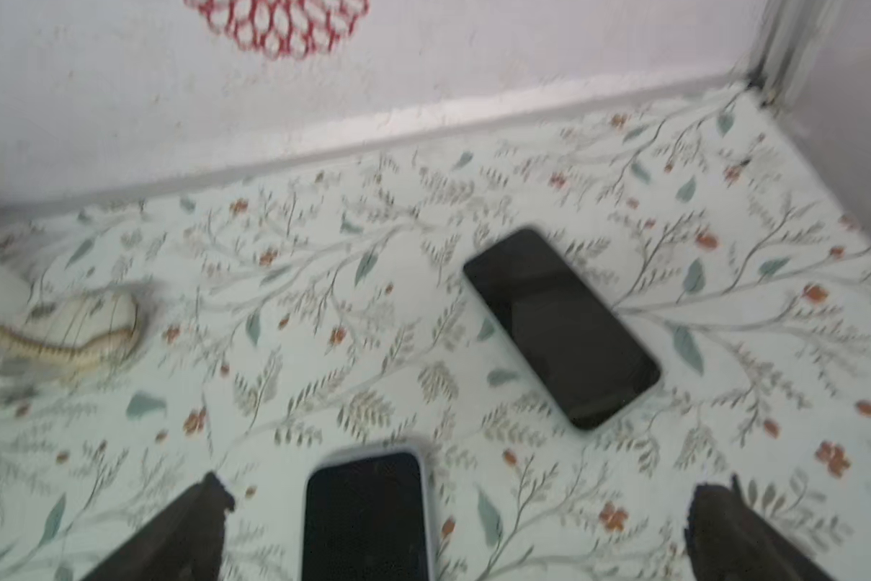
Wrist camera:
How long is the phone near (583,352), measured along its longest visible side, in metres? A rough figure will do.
0.14 metres
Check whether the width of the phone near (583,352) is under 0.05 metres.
nope
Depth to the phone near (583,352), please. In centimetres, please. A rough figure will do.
32 centimetres
